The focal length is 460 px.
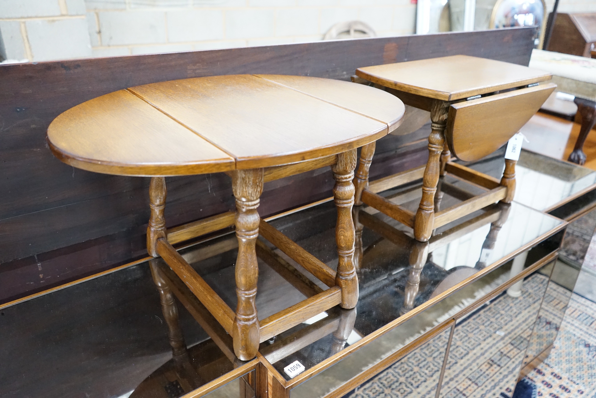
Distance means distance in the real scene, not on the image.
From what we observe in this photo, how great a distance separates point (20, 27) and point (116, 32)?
59cm

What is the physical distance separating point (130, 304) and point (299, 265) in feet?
1.49

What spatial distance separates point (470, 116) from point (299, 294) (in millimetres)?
639

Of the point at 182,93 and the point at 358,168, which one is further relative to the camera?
the point at 358,168

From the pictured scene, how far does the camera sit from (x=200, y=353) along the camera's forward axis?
100 cm

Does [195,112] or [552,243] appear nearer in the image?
[195,112]

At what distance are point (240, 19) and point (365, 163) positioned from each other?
5.18 ft

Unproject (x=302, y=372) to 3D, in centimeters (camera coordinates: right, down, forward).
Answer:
(1, 36, 95)

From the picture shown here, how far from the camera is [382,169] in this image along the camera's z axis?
1856mm

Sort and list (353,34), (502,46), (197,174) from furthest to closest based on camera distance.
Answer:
(353,34)
(502,46)
(197,174)

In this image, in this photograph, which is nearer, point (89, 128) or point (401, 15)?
point (89, 128)

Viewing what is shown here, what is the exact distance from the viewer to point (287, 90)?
3.56 ft

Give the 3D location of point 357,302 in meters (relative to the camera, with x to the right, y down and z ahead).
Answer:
(0.15, 0.26, 1.15)

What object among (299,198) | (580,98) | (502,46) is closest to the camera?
(299,198)

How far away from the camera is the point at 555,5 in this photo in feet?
14.1

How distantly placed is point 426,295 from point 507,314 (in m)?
0.41

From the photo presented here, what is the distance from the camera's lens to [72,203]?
1.15m

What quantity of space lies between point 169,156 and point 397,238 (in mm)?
934

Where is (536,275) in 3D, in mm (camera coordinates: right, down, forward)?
(797, 255, 1530)

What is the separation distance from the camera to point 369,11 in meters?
3.25

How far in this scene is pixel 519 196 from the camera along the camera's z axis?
178 cm

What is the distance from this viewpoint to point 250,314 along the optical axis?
0.90 m

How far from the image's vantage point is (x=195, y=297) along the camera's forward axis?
1.16 m
